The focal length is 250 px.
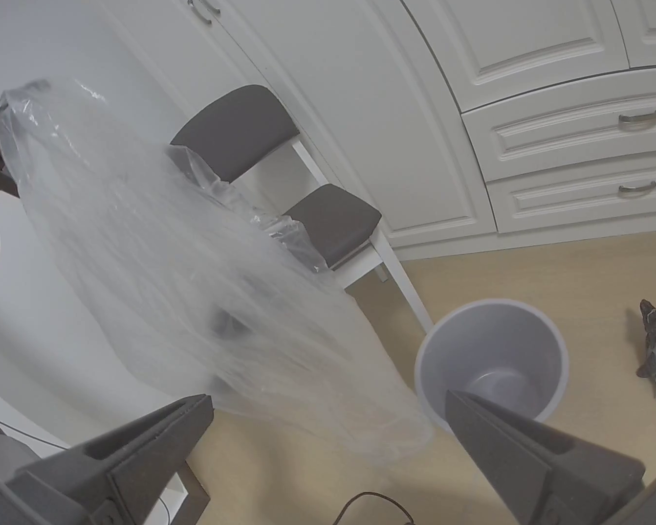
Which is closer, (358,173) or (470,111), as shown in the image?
(470,111)

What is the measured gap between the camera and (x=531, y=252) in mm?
635

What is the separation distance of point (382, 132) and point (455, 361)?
0.56 m

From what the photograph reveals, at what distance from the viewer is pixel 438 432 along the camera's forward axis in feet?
1.54

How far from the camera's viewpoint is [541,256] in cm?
60.5

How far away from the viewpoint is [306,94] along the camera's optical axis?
1.975ft

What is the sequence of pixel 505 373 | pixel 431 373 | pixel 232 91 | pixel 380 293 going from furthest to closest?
pixel 380 293 > pixel 232 91 > pixel 505 373 > pixel 431 373

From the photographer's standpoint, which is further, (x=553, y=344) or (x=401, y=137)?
(x=401, y=137)

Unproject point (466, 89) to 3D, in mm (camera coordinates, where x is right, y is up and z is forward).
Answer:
(294, 370, 441)

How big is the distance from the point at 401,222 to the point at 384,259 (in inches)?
15.86

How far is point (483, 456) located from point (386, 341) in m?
0.71

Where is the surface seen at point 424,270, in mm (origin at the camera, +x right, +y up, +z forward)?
(338, -28, 862)

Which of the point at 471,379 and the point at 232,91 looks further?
the point at 232,91

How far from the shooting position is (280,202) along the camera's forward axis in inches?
38.56

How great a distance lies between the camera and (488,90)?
421 mm

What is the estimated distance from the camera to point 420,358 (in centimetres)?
38.8

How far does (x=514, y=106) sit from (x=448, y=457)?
2.432 feet

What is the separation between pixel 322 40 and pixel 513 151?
0.51 meters

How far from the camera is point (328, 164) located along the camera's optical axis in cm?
75.7

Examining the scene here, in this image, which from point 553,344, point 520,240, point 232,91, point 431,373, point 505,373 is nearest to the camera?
point 553,344

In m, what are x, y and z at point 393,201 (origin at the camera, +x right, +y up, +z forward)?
(0.203, 0.188, 0.761)

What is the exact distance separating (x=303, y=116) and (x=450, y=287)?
66.7 centimetres

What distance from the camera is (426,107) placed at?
512 millimetres
